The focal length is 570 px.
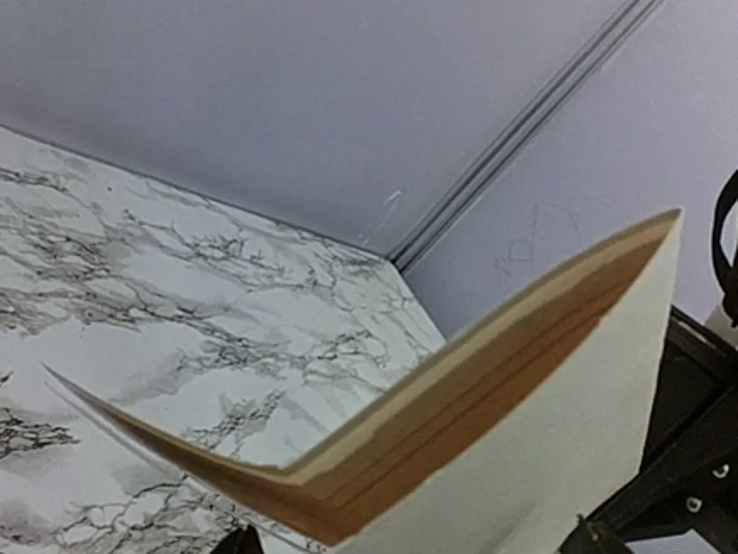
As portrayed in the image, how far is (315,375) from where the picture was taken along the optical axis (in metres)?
0.52

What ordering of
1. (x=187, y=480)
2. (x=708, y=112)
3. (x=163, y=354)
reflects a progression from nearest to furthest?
(x=187, y=480) → (x=163, y=354) → (x=708, y=112)

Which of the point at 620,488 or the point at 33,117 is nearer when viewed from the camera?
the point at 620,488

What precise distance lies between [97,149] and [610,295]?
58.7 centimetres

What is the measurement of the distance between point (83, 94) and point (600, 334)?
556 millimetres

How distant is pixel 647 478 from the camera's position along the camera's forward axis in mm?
157

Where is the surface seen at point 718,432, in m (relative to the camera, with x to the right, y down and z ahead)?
(0.116, 0.054, 0.162)

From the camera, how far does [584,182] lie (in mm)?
781

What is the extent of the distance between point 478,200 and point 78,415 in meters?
0.71

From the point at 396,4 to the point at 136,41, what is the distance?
29.0 centimetres

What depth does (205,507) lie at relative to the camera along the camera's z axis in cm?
32.9

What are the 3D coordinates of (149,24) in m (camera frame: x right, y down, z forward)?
(-0.212, -0.237, 0.483)

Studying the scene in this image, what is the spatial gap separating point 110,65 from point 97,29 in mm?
41

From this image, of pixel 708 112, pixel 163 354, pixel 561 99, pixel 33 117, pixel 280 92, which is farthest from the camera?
pixel 561 99

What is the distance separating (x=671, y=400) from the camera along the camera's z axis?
0.576 feet

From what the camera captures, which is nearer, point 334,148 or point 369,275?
point 334,148

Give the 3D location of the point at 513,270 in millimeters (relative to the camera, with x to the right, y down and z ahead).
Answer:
(214, -10, 828)

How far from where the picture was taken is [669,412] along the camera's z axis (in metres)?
0.17

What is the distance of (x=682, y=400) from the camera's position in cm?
17.4

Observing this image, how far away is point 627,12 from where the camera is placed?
75.3cm

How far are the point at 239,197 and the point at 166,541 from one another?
478 millimetres

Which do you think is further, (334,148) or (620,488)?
(334,148)

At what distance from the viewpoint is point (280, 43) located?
56.9 centimetres
